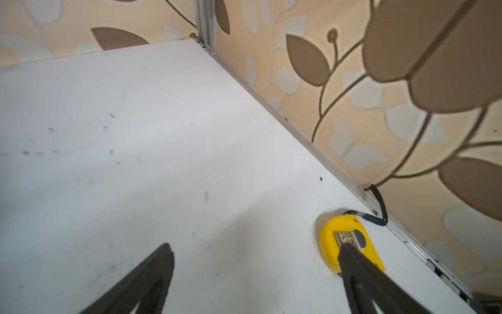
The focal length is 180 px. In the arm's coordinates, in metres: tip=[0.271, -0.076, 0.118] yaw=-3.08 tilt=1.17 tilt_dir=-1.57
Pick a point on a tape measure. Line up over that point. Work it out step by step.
Tape measure: pixel (330, 239)
Going straight down, the gripper lands at: (240, 279)
Offset right in the picture ≈ 0.094 m
Offset up in the picture ≈ 0.032 m
Picture right, in the arm's axes = (cos(yaw), sin(yaw)) = (cos(-3.08), sin(-3.08)) = (-0.998, -0.062)
Picture up, in the arm's axes = (-sin(yaw), cos(yaw)) = (0.062, -0.998)
Move = offset right × picture right + offset up × picture up = 0.094 × (-0.998, -0.062) + 0.032 × (0.062, -0.998) = (-0.092, -0.038) m
Target = tip + move = (0.271, -0.076) + (-0.092, -0.038) = (0.179, -0.114) m
Distance to move = √((-0.092)² + (-0.038)²) = 0.100 m
Lined up before moving (within 0.02 m)? 0.100 ≥ 0.02, so no
